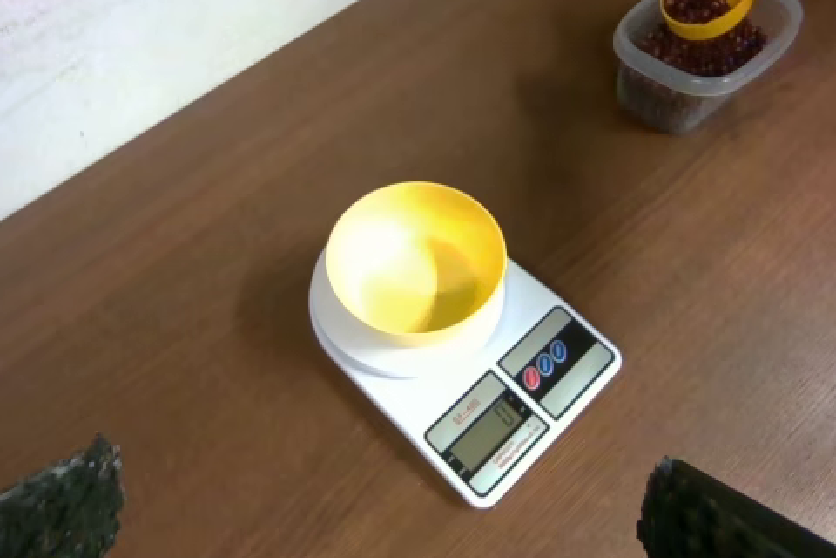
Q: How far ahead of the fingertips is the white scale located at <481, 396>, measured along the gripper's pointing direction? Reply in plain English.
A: 24 centimetres.
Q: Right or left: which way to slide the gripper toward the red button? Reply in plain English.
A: Right, that's it.
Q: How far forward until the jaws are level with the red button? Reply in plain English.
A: The red button: 26 centimetres.
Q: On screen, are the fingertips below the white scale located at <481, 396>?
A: Yes.
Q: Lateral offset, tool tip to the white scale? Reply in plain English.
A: Approximately 6 centimetres right.
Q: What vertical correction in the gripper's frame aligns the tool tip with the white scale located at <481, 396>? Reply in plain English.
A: For the arm to point straight at the white scale located at <481, 396>, its up/down shift in gripper coordinates is 17 centimetres down.
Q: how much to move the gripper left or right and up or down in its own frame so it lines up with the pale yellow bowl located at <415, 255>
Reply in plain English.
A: The gripper should go 2 centimetres right and 9 centimetres down.
